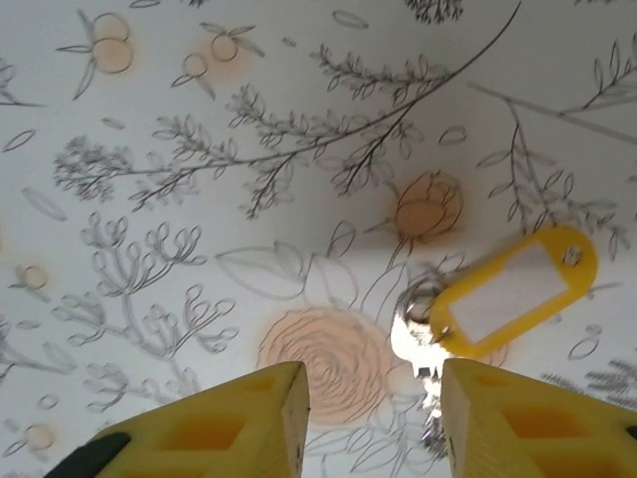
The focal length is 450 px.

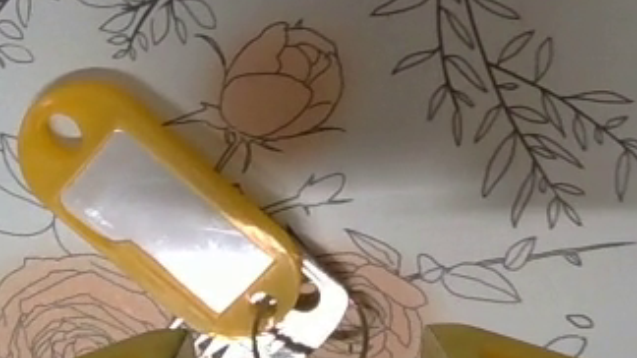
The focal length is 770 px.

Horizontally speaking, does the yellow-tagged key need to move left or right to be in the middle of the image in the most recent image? Right
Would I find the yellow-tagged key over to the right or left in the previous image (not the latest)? Right
